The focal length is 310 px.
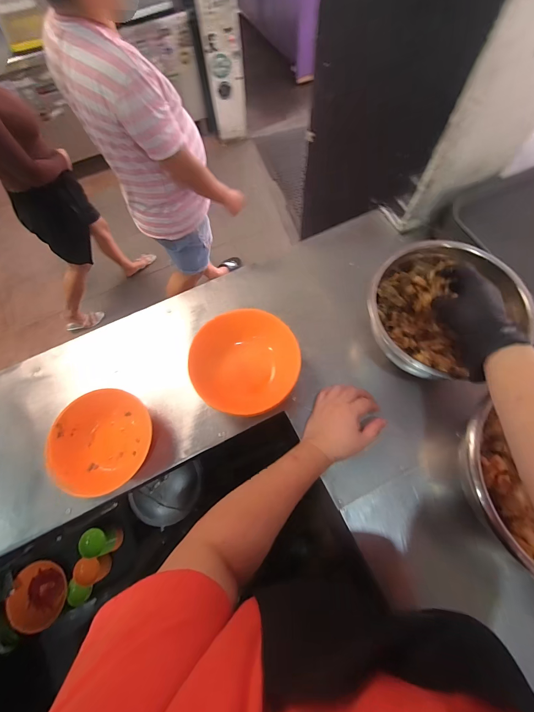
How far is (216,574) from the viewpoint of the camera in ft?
1.039

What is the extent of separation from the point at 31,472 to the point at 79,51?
1.006 meters

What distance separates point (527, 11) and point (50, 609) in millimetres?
1639

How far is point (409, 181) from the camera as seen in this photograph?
585 millimetres

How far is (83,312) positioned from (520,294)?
2.224 m

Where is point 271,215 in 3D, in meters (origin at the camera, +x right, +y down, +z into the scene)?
(0.033, -1.118, 2.477)

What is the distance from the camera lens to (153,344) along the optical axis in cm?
59.4

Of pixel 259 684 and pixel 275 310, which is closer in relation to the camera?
pixel 259 684

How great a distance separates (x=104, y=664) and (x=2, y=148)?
1.584 m

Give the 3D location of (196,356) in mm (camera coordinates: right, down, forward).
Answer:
(-111, 0, 490)

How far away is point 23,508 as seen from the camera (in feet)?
1.612

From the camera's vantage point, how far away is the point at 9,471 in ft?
1.707

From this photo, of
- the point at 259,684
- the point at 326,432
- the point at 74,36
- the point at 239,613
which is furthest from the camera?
the point at 74,36

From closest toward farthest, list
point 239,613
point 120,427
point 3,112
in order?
1. point 239,613
2. point 120,427
3. point 3,112

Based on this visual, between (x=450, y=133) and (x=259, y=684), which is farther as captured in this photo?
(x=450, y=133)

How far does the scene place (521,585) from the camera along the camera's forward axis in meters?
0.415

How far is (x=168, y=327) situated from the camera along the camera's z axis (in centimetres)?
60.4

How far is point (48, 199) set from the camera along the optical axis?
1339mm

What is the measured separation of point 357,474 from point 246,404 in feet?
0.674

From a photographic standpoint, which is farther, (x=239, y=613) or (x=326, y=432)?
(x=326, y=432)

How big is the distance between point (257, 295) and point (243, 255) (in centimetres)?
202.4

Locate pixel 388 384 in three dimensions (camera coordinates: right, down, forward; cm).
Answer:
(20.8, 4.9, 52.9)

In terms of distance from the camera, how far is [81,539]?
2.749 ft
